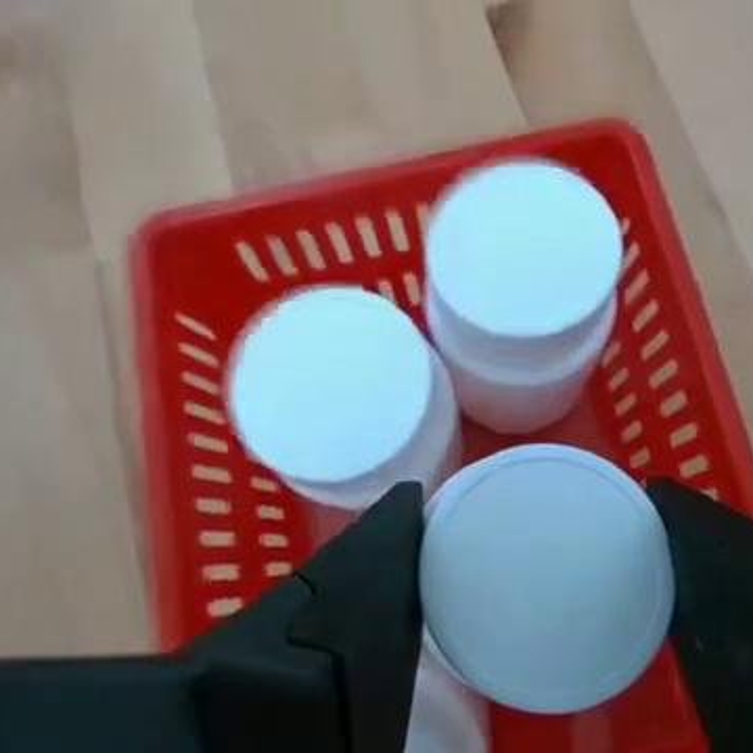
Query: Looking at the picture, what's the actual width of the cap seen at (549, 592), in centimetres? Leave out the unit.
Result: 3.4
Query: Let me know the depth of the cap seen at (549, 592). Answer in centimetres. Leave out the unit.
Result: 8.9
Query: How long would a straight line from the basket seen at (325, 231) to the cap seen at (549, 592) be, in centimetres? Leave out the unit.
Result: 9.9
